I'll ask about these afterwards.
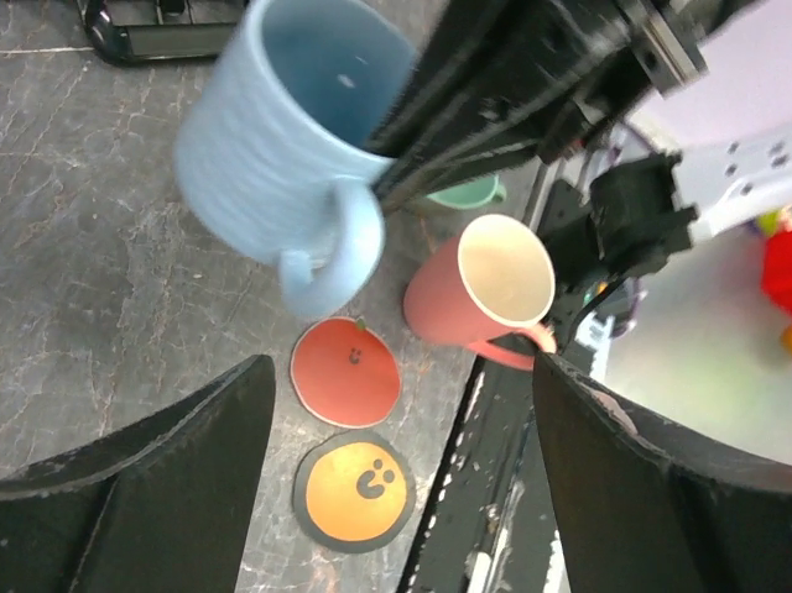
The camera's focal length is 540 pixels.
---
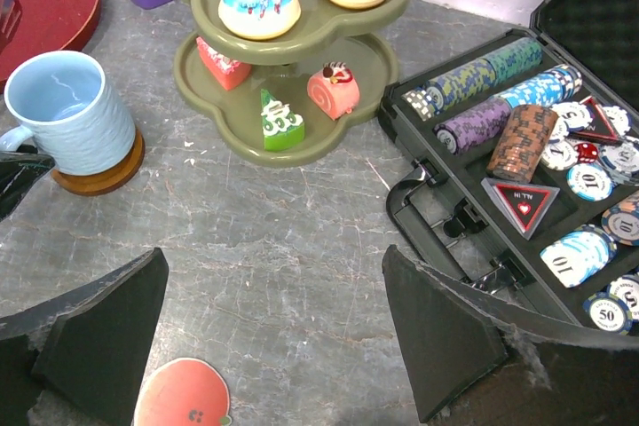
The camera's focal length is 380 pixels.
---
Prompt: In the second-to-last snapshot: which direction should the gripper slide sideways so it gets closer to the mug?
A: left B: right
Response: A

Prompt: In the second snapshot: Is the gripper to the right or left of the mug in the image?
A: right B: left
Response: A

